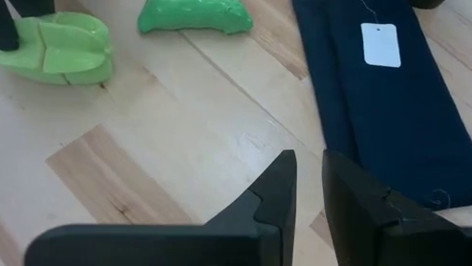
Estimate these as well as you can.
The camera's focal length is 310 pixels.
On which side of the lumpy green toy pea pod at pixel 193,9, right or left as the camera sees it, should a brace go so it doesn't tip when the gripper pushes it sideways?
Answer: left
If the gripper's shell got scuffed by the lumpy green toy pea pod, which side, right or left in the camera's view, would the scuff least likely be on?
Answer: right
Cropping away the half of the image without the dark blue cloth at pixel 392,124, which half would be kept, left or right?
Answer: right
